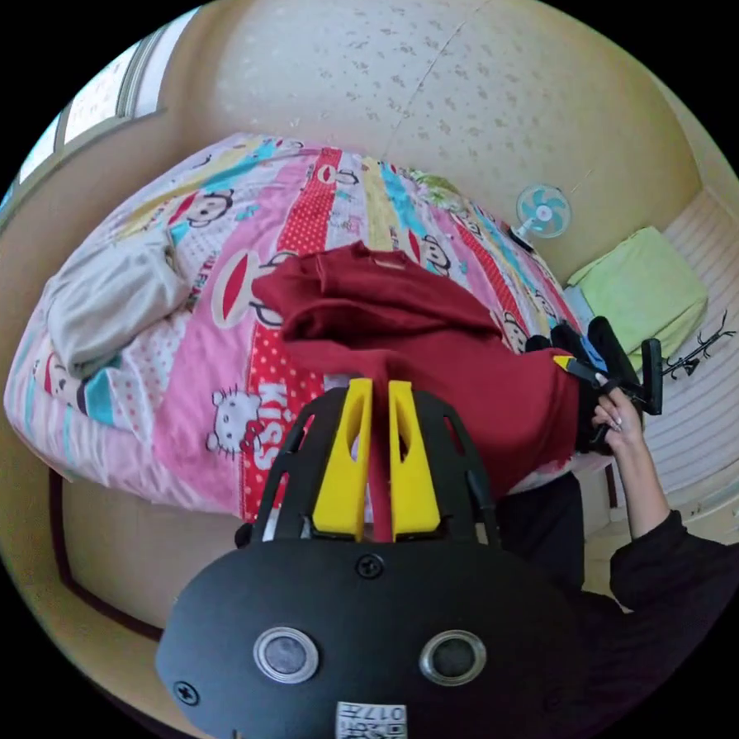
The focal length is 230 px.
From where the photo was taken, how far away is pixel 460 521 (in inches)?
2.24

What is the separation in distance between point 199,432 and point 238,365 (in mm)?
98

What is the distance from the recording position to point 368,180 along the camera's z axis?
2.539 feet

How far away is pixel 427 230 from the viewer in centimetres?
69.9

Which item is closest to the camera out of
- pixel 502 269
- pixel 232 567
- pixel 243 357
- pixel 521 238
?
pixel 232 567

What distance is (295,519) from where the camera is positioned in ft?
0.19

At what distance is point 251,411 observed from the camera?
25.0 cm

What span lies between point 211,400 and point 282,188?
0.66 metres

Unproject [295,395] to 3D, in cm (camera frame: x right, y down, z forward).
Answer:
(-9.2, 3.1, 27.9)

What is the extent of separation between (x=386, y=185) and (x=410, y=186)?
0.681 ft

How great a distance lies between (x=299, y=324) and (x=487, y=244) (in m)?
0.97

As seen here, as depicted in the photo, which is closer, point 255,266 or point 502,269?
point 255,266

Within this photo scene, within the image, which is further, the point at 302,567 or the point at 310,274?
the point at 310,274

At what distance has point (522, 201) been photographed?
991 millimetres

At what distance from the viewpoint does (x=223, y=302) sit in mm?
324

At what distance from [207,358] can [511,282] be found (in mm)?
951

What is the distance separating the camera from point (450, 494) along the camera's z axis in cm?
6.5

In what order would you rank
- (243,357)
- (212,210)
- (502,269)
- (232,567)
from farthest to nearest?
1. (502,269)
2. (212,210)
3. (243,357)
4. (232,567)

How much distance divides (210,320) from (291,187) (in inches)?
21.37

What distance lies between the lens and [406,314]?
38.5cm

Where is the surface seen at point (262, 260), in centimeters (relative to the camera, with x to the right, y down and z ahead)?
(-20.4, -20.9, 39.4)

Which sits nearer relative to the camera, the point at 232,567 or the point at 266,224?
the point at 232,567

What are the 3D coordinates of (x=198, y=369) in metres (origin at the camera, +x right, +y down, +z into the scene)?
(-0.220, -0.003, 0.255)
